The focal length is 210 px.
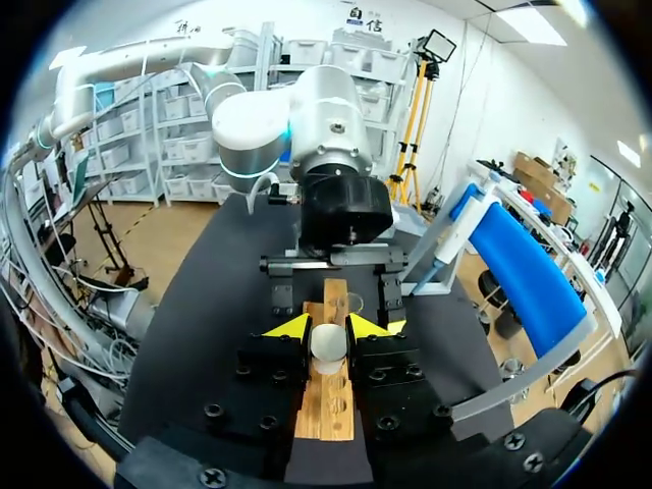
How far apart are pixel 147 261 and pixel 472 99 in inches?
145.63

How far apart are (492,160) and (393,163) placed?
123.4cm

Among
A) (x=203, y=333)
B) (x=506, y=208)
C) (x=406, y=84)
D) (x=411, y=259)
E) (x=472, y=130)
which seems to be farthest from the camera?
(x=506, y=208)

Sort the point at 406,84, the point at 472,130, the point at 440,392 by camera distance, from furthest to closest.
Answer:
1. the point at 472,130
2. the point at 406,84
3. the point at 440,392

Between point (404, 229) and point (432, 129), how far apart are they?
6.836 ft

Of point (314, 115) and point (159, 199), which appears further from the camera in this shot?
point (159, 199)

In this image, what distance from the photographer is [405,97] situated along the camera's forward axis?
137.4 cm

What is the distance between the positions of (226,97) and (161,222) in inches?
81.17

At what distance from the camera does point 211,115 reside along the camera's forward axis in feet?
1.077

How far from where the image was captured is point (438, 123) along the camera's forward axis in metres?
1.959

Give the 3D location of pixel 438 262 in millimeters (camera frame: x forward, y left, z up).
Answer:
(285, -158, -35)

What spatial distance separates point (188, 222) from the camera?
1.743m

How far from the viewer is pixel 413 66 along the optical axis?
1.241 meters

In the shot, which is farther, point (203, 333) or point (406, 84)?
point (406, 84)

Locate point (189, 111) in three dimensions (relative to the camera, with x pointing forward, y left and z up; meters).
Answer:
(1.445, 1.328, 1.200)

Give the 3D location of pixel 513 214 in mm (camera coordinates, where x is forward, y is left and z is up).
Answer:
(2219, -2615, 341)

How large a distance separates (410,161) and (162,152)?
2.671 metres

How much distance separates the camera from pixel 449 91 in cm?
170.8

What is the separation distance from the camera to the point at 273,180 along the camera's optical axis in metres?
0.236

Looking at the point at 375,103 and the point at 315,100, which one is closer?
the point at 315,100

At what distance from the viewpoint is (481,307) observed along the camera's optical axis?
1.241 metres

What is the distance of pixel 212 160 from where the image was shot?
1.687 meters

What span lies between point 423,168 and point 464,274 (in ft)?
4.366
